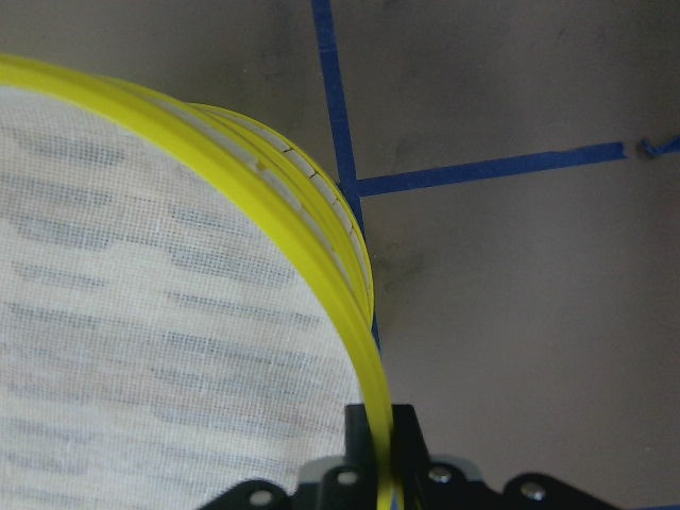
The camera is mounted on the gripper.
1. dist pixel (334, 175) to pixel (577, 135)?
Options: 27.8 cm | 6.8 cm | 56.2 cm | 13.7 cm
13.7 cm
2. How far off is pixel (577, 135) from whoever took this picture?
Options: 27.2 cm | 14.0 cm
27.2 cm
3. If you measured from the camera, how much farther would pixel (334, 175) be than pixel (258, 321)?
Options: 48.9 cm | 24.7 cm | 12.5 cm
12.5 cm
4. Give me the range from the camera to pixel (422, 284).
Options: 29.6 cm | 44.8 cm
29.6 cm
